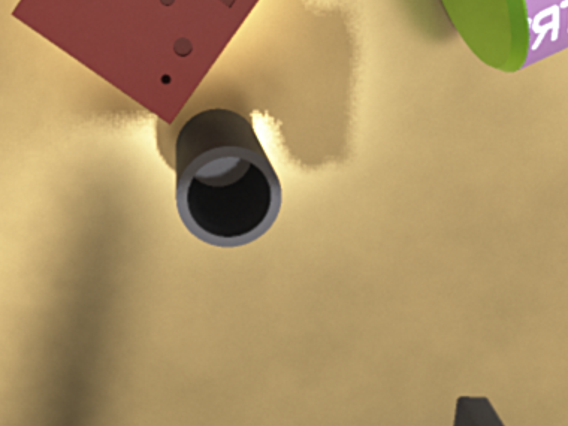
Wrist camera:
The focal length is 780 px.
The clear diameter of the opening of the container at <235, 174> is 32 millimetres.
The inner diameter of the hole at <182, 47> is 8 millimetres.
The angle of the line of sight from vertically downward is 21°.
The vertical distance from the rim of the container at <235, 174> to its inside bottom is 64 millimetres.
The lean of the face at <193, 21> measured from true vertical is 90°.
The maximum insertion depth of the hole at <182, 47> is 5 millimetres.
